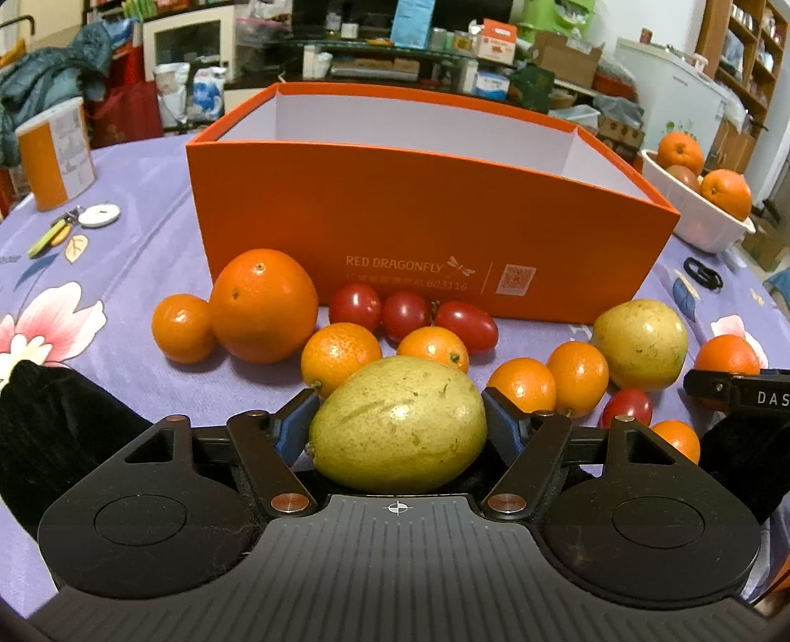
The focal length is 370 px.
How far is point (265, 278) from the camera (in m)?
0.156
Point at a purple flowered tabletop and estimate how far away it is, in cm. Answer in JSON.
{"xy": [138, 257], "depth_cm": 24.0}
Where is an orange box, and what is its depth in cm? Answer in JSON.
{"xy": [425, 227], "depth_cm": 18.8}
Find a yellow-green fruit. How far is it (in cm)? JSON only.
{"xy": [399, 423], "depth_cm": 11.5}
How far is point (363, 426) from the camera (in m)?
0.116
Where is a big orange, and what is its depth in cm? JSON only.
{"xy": [264, 305], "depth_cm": 15.4}
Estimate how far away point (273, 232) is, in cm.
18.4
